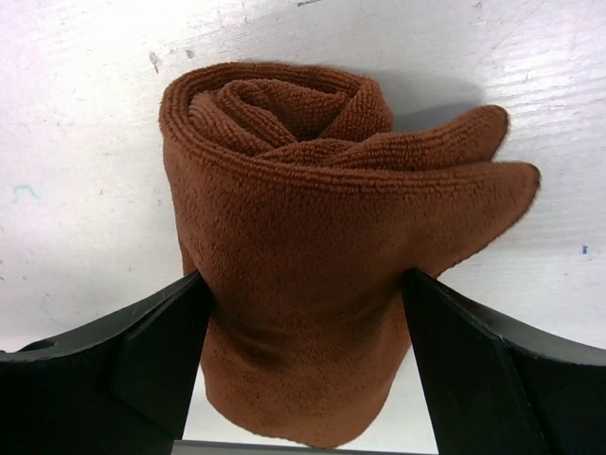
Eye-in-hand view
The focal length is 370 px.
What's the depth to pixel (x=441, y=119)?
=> 13.3 centimetres or so.
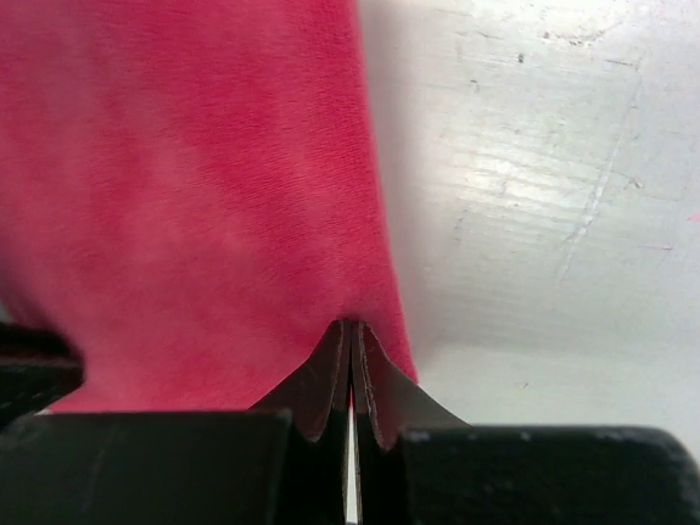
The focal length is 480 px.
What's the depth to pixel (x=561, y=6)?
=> 12.5 centimetres or so.
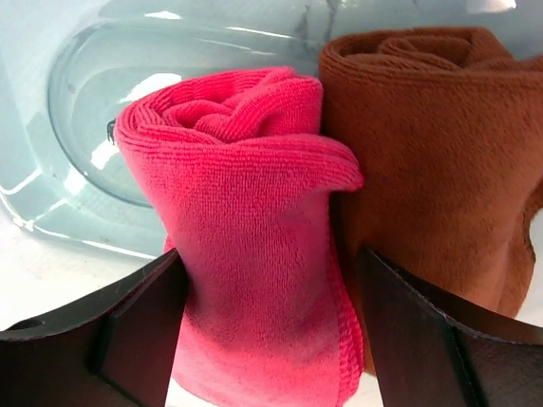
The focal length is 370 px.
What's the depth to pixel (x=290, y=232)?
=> 12.3 centimetres or so.
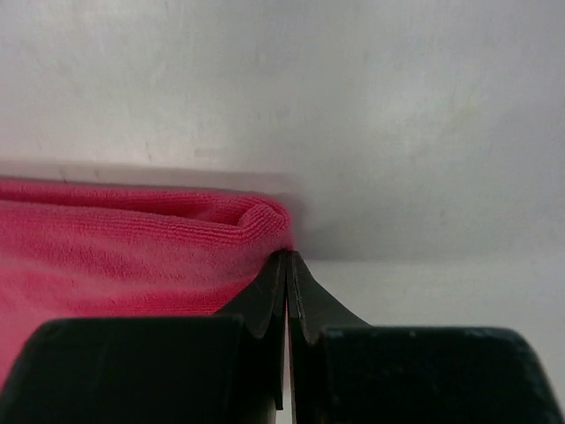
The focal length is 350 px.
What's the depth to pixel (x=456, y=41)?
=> 10.8 centimetres or so.
